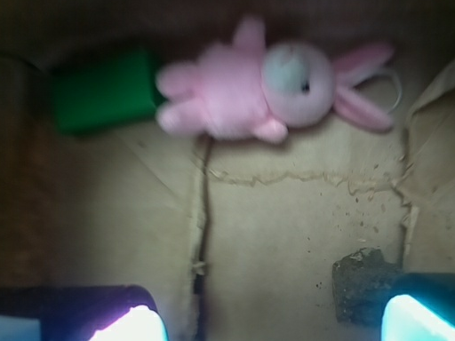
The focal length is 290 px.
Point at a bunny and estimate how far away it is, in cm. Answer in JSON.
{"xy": [275, 90], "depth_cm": 12.2}
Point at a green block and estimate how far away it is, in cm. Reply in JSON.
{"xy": [107, 93], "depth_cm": 14.7}
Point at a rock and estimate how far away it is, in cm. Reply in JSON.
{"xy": [363, 281], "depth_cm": 15.1}
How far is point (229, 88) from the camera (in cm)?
12.7
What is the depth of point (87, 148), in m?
0.169
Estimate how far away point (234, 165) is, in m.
0.165
